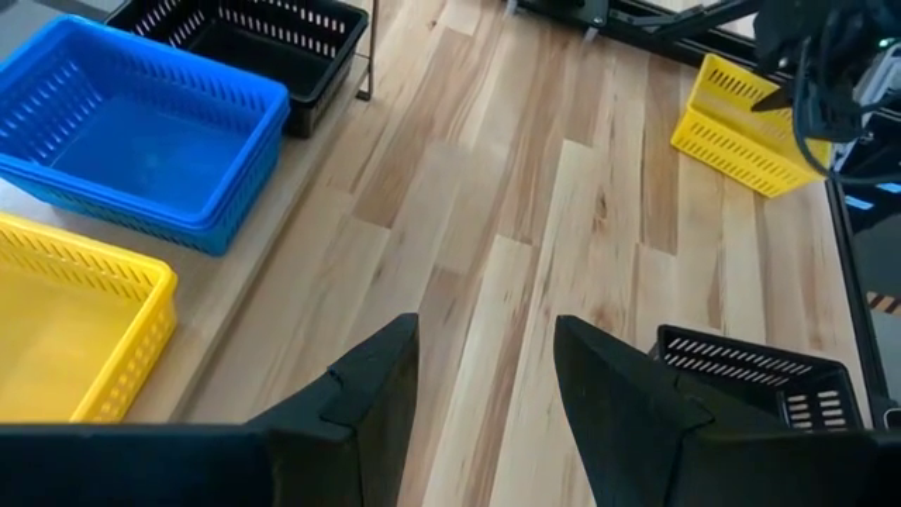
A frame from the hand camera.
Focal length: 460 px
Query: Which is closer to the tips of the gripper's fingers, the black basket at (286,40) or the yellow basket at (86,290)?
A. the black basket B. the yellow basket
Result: B.
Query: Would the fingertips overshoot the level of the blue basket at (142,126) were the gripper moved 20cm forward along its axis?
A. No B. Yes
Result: A.
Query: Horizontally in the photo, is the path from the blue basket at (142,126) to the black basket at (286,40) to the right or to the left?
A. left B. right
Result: B.
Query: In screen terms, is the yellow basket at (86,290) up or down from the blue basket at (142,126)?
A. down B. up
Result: A.
